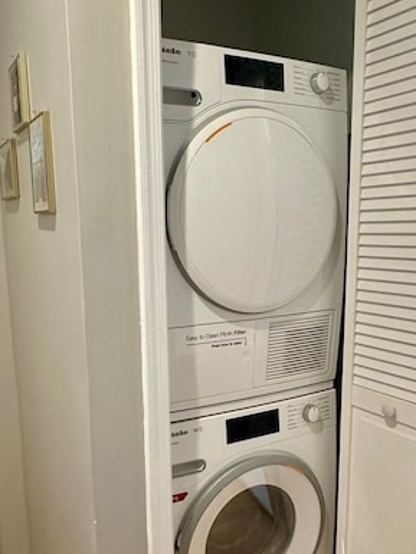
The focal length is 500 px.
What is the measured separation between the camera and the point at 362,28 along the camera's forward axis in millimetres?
1282

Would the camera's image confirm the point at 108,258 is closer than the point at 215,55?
Yes

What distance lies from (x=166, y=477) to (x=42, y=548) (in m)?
0.80

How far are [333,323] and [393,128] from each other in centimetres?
52

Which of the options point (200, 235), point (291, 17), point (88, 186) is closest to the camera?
point (88, 186)

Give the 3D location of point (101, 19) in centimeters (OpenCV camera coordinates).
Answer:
(-19, -44, 89)

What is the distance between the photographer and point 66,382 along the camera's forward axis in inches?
41.4

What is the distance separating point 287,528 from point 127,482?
2.08ft

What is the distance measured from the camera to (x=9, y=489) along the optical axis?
170cm

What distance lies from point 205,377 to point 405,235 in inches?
22.7

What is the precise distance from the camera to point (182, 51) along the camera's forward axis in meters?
1.11

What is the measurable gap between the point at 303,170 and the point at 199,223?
320 mm

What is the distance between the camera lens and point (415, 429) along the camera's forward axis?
3.88ft

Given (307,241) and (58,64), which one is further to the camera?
(307,241)

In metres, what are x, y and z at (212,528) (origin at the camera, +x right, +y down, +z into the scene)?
(0.01, 0.70, 1.33)

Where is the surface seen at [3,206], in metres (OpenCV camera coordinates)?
(-0.65, -0.22, 1.57)

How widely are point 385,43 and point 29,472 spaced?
163 cm

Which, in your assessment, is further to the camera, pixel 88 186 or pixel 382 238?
pixel 382 238

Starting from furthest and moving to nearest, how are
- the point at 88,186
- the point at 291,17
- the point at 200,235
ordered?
the point at 291,17, the point at 200,235, the point at 88,186

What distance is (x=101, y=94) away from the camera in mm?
898

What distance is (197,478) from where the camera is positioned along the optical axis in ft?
3.89

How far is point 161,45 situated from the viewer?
1072mm

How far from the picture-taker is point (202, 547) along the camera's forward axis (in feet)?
3.90
